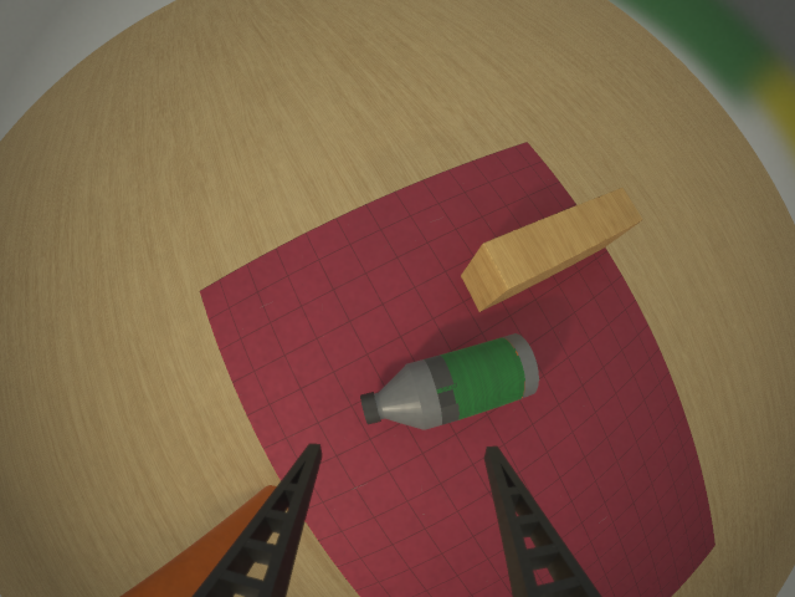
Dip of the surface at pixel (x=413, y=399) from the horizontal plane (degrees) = 31
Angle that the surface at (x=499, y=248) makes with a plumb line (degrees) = 90
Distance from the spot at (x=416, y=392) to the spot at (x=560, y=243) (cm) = 19.7
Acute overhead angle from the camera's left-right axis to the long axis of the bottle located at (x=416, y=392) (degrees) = 14
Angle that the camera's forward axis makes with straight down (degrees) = 15
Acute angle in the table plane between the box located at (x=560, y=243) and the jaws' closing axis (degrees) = 26
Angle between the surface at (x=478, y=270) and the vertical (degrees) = 0
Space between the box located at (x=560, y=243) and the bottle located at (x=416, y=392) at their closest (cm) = 3.6
